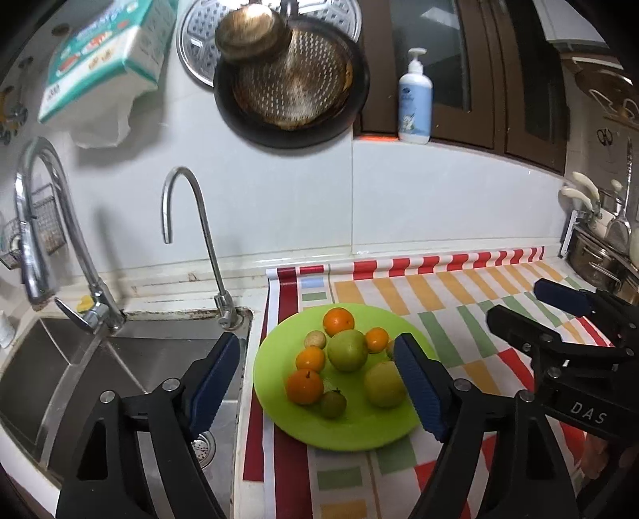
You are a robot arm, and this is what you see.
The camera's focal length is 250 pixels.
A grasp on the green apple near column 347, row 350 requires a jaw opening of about 45 mm.
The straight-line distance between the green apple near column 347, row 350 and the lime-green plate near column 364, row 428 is 88 mm.
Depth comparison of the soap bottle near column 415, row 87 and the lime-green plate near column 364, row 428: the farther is the soap bottle.
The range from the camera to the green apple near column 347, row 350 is 257 mm.
